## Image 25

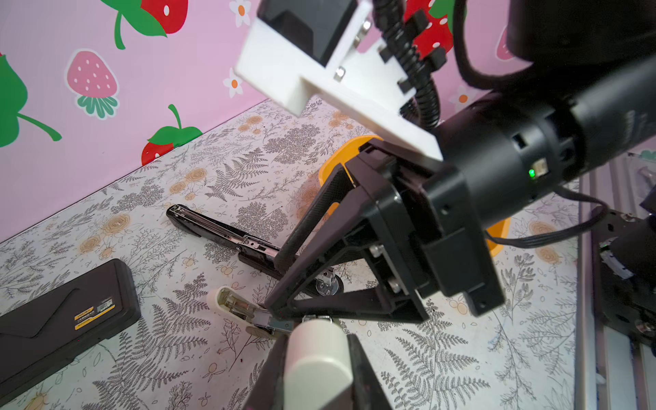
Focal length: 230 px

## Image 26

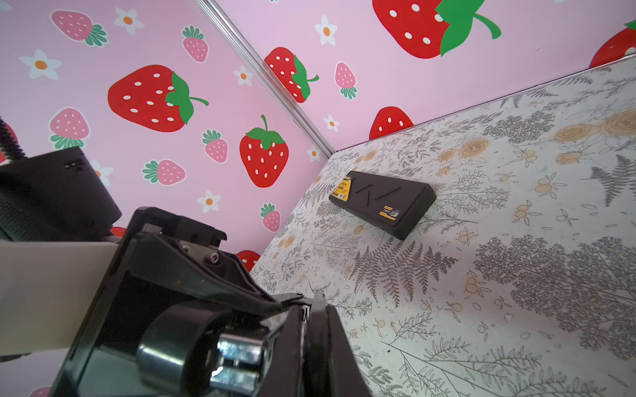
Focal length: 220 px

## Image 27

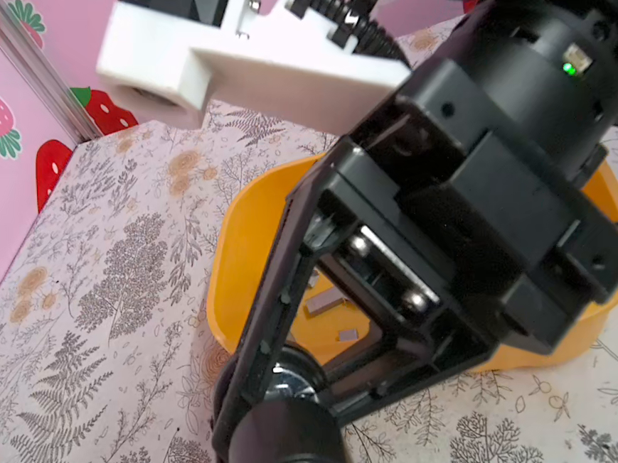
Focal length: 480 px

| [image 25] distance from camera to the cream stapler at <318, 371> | 2.7in |
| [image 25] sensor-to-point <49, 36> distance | 13.5in |
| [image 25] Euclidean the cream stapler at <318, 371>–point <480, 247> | 2.7in |
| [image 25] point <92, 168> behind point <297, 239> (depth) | 11.2in |
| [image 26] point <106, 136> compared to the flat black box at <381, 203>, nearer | The flat black box at <381, 203> |
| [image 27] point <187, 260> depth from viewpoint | 17.9in |
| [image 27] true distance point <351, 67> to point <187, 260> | 14.0in |
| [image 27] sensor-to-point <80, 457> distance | 13.9in |
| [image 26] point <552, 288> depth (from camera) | 7.4in |
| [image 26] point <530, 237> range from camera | 8.8in |
